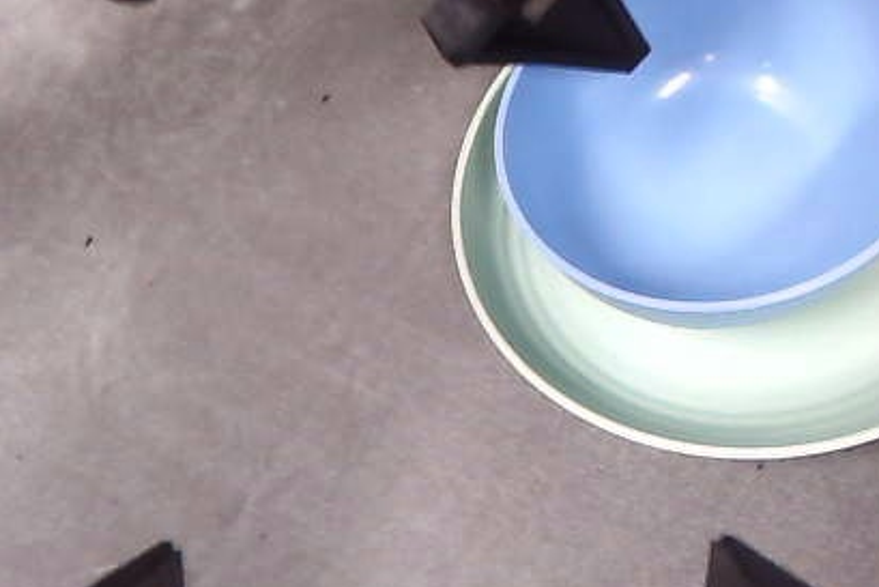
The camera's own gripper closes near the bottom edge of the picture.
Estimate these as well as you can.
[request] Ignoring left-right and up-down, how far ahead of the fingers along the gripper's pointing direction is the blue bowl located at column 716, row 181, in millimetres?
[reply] Roughly 249 millimetres.
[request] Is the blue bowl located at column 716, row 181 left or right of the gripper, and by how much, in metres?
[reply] 0.099 metres right.
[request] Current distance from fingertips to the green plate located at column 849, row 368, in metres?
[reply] Roughly 0.229 metres.
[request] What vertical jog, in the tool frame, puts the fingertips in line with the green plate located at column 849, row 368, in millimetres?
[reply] 50 millimetres down.
